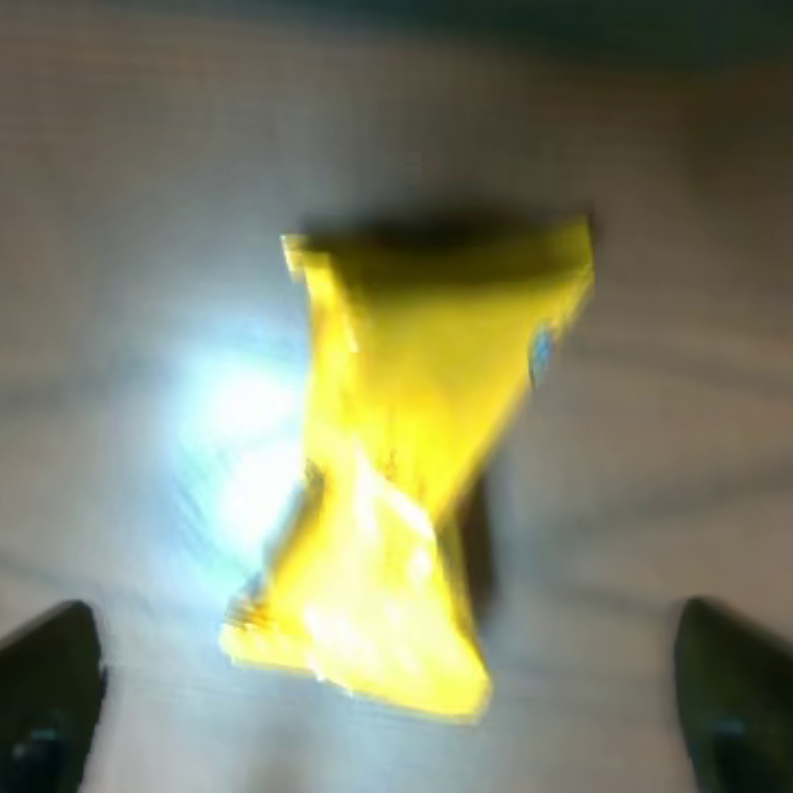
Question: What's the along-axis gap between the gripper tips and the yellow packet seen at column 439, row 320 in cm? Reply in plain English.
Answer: The remaining forward travel before the fingers are even with the yellow packet seen at column 439, row 320 is 5.9 cm.

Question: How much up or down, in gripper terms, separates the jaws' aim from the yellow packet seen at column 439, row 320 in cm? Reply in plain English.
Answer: Measured in the wrist cam image, the yellow packet seen at column 439, row 320's vertical distance from the end effector's aim line is 2.7 cm up.

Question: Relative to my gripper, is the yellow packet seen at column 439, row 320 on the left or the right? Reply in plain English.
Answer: To grasp the yellow packet seen at column 439, row 320, the jaws have to slide right.

